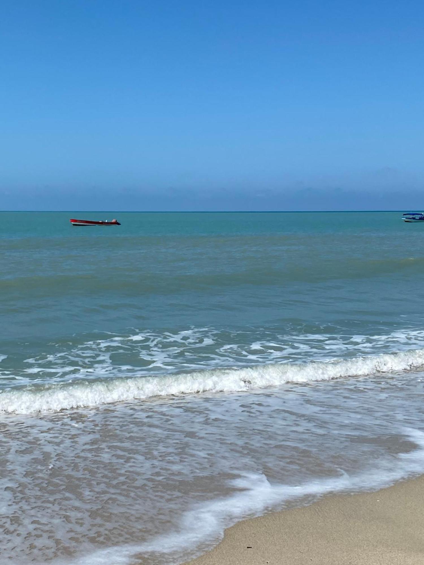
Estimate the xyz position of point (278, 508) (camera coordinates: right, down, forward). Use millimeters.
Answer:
(527, 1793, 4328)

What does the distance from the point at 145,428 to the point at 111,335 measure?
5.16 meters

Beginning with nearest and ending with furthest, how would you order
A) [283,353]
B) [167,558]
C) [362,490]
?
[167,558] < [362,490] < [283,353]

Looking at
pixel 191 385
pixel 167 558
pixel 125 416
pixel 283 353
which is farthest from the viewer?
pixel 283 353

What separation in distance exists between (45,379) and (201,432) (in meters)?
3.24

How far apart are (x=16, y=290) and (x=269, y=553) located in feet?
50.2

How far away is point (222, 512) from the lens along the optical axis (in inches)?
169

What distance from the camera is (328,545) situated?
3756 millimetres

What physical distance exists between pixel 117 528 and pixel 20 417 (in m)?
3.10

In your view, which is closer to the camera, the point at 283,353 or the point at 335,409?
the point at 335,409

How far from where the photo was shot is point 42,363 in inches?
363

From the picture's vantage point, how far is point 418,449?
5.55 meters

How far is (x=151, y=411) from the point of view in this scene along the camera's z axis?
22.8 ft

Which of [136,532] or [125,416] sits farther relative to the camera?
[125,416]

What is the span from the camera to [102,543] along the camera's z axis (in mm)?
3826

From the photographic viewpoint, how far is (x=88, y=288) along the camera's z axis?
17922mm

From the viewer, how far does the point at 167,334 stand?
11359 millimetres

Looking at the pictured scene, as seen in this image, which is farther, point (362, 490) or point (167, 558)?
point (362, 490)

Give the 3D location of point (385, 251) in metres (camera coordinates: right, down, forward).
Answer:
(11.12, -1.98, 35.03)

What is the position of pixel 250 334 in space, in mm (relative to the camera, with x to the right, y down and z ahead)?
(794, 1081, 11336)

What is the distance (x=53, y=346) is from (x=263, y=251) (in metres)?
26.1

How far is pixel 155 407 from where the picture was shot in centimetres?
714

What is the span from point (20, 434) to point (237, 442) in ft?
7.85
